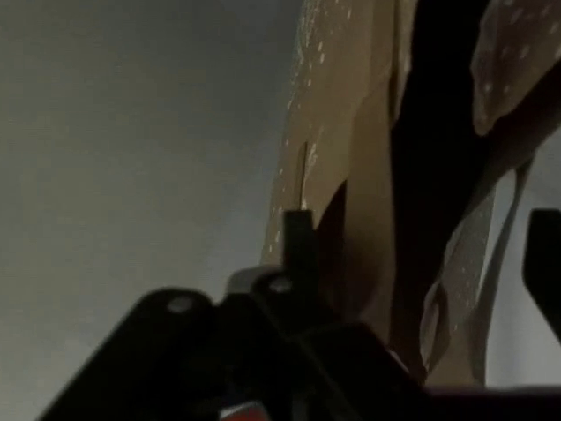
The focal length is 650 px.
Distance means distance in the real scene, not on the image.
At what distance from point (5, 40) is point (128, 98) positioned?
10.6 cm

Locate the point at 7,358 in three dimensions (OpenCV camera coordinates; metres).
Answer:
(-0.187, 0.102, 0.458)

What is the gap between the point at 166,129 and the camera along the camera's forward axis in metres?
0.583

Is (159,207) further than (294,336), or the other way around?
(159,207)

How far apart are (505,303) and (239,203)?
33.4cm

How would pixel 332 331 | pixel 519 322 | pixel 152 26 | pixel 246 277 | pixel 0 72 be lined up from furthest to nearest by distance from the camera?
pixel 519 322 → pixel 152 26 → pixel 0 72 → pixel 246 277 → pixel 332 331

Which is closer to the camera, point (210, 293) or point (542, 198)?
point (210, 293)

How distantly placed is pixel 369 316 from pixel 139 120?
46.1cm

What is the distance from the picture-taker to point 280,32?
2.298ft

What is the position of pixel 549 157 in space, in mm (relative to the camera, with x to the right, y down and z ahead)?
(357, -70, 844)

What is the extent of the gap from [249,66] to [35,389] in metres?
0.364

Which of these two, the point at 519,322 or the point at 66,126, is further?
the point at 519,322

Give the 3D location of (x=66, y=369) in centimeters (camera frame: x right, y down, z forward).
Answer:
(-15.2, 11.3, 47.4)

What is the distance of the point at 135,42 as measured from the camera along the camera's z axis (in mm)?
600

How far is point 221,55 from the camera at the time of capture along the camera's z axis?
64.6 cm

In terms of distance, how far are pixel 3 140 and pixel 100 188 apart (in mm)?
80

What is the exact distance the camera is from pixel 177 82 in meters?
0.606

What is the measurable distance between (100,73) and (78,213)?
0.133 metres

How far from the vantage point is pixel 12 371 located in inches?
18.01

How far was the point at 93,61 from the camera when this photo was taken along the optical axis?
571mm

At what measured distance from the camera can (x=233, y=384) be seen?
11.8 cm

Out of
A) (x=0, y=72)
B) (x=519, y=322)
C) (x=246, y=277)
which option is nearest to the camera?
(x=246, y=277)

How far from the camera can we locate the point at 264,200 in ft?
2.000
